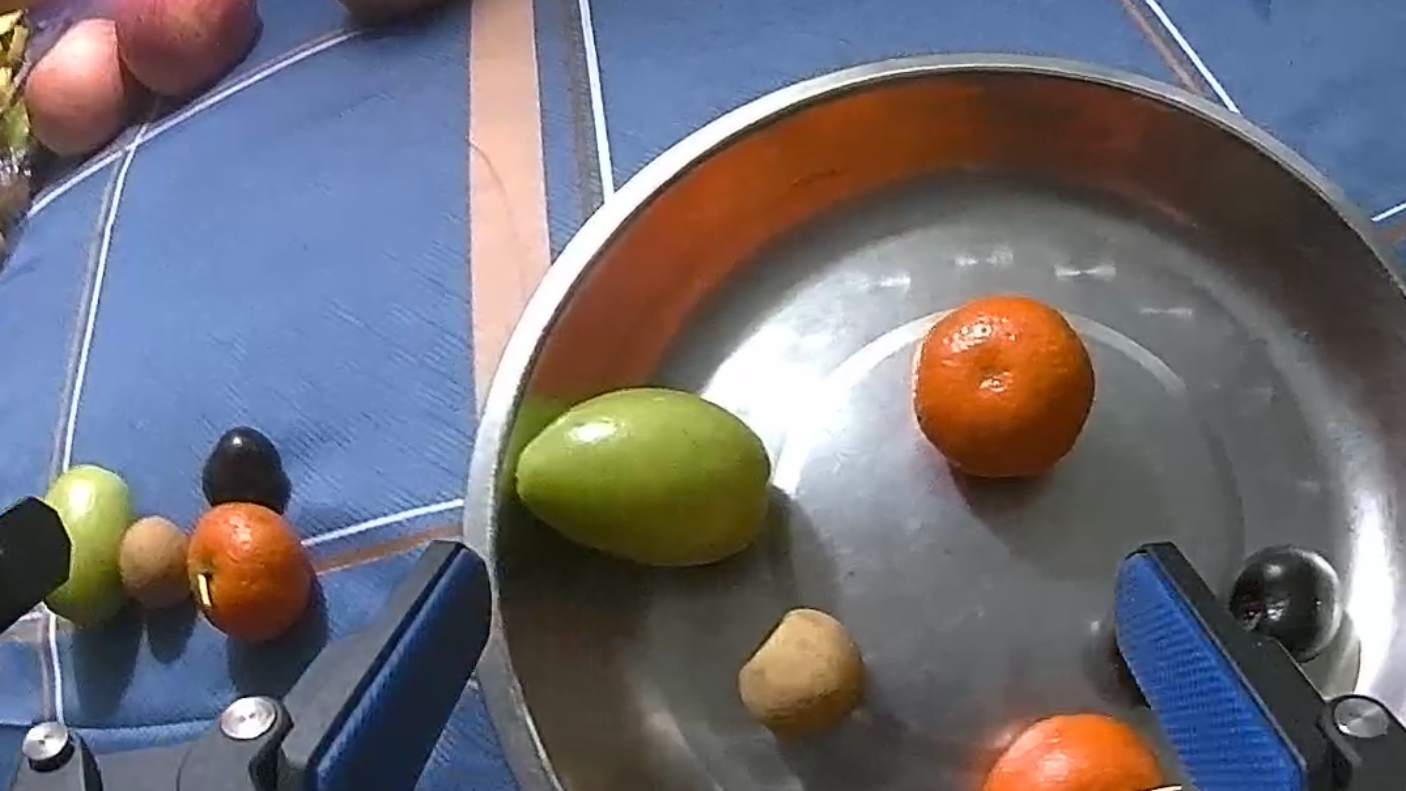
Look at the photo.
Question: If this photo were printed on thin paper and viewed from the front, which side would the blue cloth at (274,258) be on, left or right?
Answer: left

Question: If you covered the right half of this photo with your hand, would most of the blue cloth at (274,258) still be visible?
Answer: yes

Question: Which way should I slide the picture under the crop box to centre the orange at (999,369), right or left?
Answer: left

